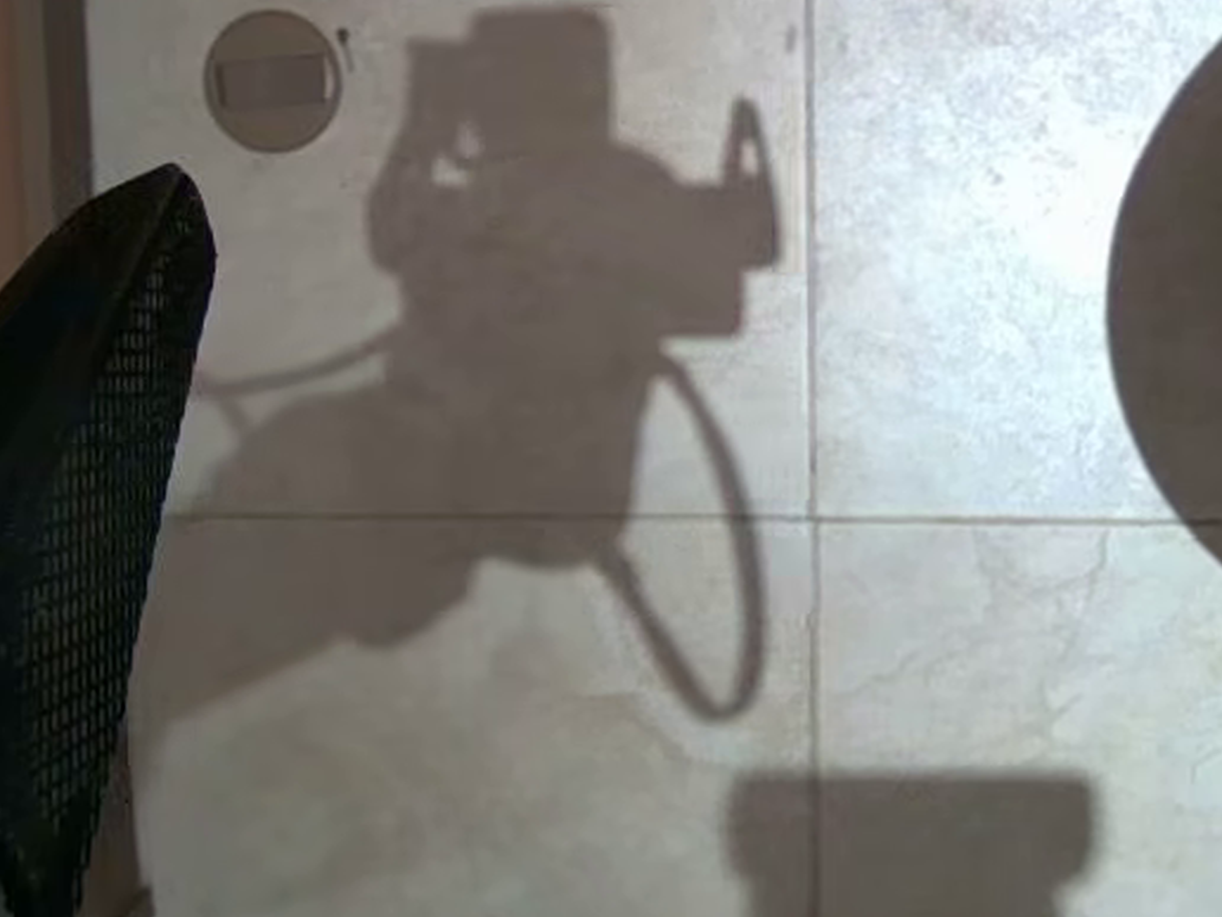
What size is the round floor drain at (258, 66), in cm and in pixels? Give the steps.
Real size ≈ 5.8 cm
Edge pixels: (223, 31), (320, 129)
Size in the image = √((320 − 223)² + (129 − 31)²) = 138 px
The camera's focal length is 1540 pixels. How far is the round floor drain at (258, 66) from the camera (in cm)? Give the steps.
Distance from the camera = focal length × real size ÷ size in the image = 1540 × 5.8 ÷ 138 = 64.7 cm
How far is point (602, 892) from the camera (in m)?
0.652
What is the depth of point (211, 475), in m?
0.657
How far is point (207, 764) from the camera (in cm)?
66.8
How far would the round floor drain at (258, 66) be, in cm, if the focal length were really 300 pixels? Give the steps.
Distance from the camera = focal length × real size ÷ size in the image = 300 × 5.8 ÷ 138 = 12.6 cm
